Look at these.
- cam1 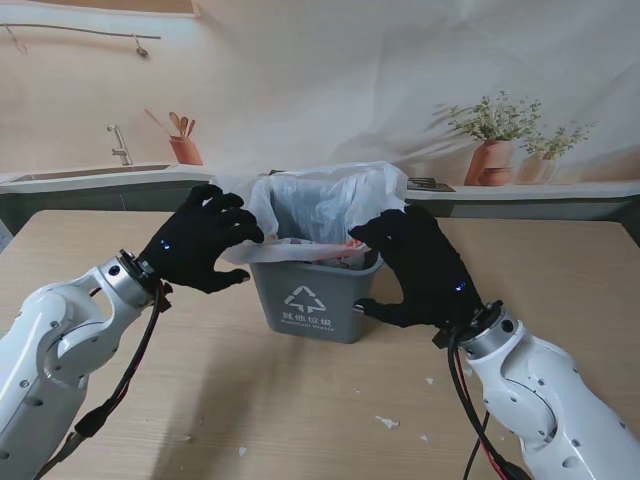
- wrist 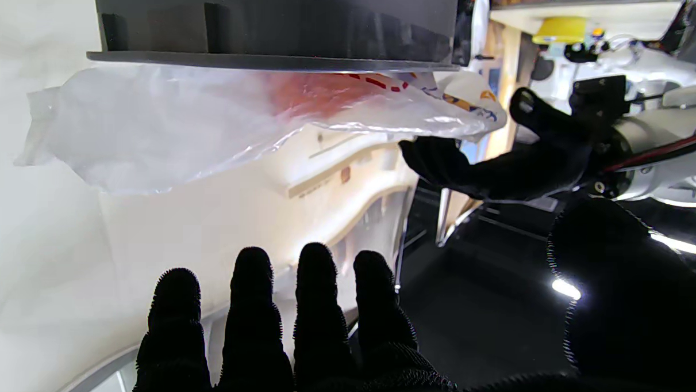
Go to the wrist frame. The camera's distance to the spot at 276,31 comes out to 128 mm.
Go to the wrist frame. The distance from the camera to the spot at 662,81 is 1535 mm.
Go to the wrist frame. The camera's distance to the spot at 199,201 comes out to 494 mm.
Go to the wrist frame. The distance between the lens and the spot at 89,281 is 396 mm.
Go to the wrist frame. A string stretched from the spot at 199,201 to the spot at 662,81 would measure 2121 mm.
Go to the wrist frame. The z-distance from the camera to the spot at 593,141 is 295 mm.
